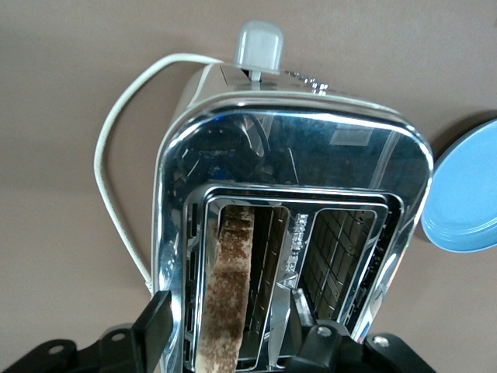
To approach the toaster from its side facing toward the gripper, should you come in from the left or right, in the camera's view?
Left
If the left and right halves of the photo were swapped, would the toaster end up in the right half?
No
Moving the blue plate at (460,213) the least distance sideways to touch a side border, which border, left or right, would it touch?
Right
